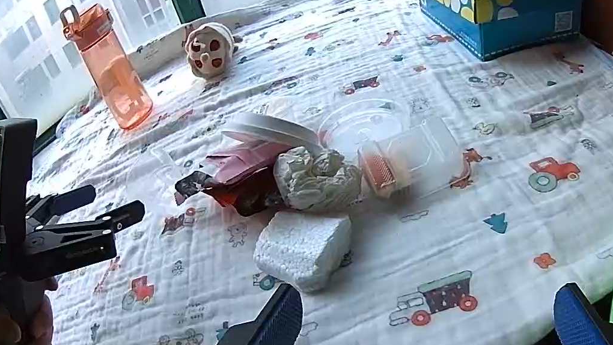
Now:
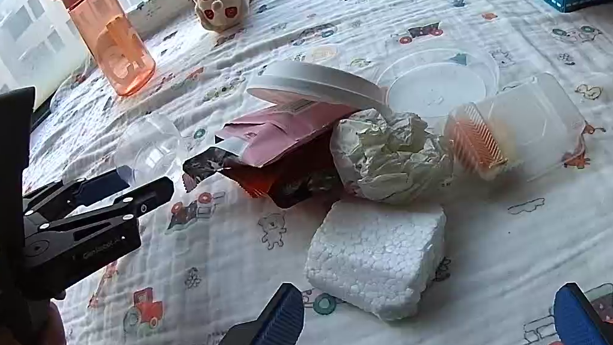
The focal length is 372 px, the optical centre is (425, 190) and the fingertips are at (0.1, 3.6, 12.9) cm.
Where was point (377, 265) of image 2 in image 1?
[297, 251]
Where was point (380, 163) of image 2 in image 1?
[302, 182]
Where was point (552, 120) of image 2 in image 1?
[435, 151]
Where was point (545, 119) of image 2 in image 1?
[430, 150]
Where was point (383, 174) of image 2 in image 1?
[303, 190]
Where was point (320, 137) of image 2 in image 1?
[268, 166]
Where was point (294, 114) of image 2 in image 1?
[252, 150]
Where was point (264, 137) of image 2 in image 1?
[229, 165]
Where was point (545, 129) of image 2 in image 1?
[429, 158]
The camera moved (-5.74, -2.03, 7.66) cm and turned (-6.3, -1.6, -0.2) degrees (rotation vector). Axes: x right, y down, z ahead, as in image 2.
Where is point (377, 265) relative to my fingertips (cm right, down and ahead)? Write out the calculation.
Match in image 1: (297, 251)
Lens distortion: too large to triangulate
Depth by eye ≈ 16.5 cm
Right of the camera = (x - centre x) * depth / focal length = (377 - 425) * 16.5 / 372 = -2.1 cm
Down from the camera = (y - centre y) * depth / focal length = (265 - 190) * 16.5 / 372 = 3.3 cm
Offset = (right, down, depth) - fingertips = (-2.1, 3.3, 16.5) - (0.1, 3.6, 12.9) = (-2.2, -0.3, 3.6) cm
Between the fingers? no
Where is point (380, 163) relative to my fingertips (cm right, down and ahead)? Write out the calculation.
Match in image 1: (302, 182)
Lens distortion: too large to triangulate
Depth by eye ≈ 17.2 cm
Right of the camera = (x - centre x) * depth / focal length = (380 - 425) * 17.2 / 372 = -2.1 cm
Down from the camera = (y - centre y) * depth / focal length = (163 - 190) * 17.2 / 372 = -1.2 cm
Offset = (right, down, depth) - fingertips = (-2.1, -1.2, 17.2) - (0.1, 3.6, 12.9) = (-2.2, -4.8, 4.3) cm
Between the fingers? no
